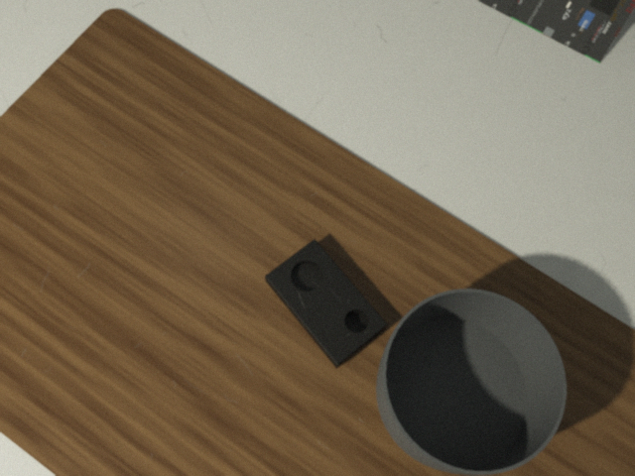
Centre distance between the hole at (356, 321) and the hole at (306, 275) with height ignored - 3.5 cm
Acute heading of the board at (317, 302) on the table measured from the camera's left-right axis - 51 deg
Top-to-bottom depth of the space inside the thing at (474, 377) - 4.5 cm
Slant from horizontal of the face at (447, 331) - 0 deg
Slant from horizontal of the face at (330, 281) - 0 deg
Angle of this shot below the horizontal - 70 deg
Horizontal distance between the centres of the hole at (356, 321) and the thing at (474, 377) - 6.0 cm
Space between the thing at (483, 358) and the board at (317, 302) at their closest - 0.7 cm
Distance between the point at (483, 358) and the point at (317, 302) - 9.1 cm
